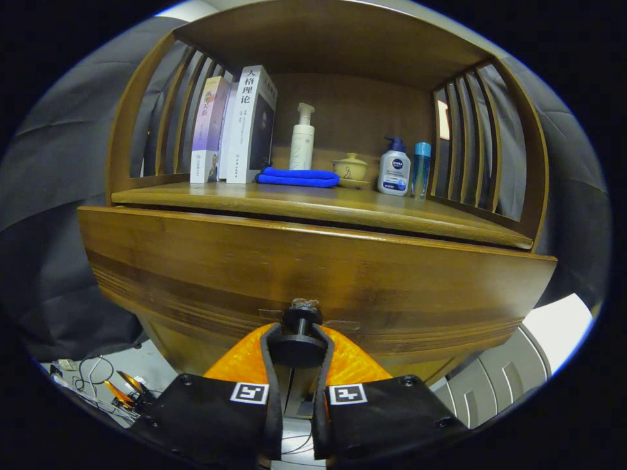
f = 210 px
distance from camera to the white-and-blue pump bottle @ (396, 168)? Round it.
15 inches

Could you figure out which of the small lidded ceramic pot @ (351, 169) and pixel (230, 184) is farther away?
the small lidded ceramic pot @ (351, 169)

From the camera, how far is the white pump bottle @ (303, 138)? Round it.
15 inches

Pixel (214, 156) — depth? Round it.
12 inches

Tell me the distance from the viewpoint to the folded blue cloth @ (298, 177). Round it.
14 inches

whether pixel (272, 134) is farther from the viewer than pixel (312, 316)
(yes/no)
yes

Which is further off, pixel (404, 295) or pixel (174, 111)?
pixel (174, 111)

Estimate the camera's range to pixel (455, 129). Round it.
13 inches

